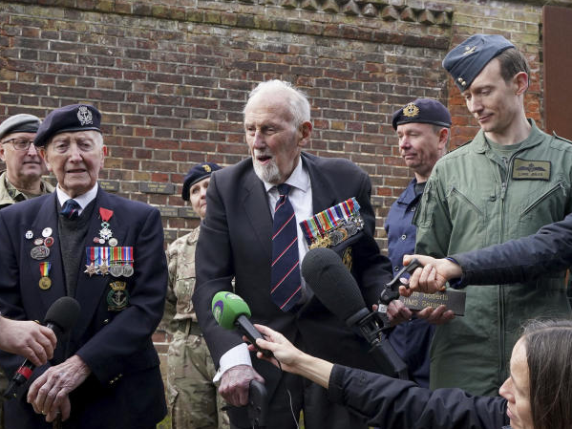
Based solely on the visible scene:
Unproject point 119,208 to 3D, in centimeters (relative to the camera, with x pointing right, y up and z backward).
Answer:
(-76, 3, -363)

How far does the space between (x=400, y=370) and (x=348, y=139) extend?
15.1ft

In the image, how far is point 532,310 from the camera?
3234 millimetres

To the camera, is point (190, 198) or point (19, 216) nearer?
point (19, 216)

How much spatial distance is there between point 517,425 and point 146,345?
1791 mm

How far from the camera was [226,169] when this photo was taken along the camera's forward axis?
3.44 metres

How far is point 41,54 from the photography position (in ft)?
20.5

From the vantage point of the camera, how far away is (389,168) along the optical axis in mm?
7083

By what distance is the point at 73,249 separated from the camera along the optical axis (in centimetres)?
349

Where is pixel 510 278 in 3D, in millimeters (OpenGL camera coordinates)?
(844, -242, -3037)

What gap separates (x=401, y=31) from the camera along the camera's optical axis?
718 centimetres

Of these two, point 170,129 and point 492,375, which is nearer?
point 492,375

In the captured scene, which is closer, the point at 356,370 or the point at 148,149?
the point at 356,370

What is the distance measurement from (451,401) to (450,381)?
879 millimetres

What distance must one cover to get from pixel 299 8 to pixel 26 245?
412 cm

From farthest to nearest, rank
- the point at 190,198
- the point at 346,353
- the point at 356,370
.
the point at 190,198 > the point at 346,353 > the point at 356,370

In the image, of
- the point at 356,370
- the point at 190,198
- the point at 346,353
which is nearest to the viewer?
the point at 356,370

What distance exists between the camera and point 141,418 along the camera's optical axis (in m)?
3.35

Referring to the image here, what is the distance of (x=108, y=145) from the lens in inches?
250

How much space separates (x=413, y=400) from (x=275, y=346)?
457 mm

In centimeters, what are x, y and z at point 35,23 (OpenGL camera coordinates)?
(-196, 150, -624)

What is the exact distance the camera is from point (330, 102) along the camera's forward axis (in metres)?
6.97

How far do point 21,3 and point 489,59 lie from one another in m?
4.16
